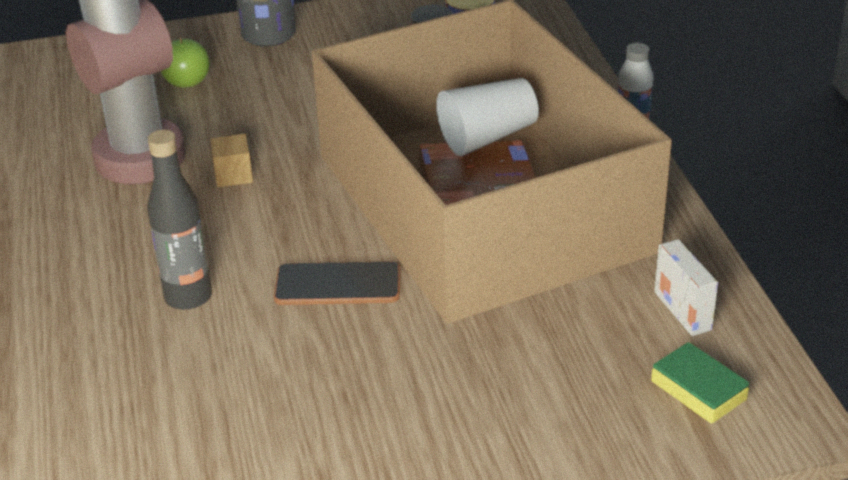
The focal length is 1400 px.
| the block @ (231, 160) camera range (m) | 1.88 |
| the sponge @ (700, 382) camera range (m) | 1.54 |
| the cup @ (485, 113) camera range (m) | 1.83 |
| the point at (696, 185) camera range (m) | 3.47 |
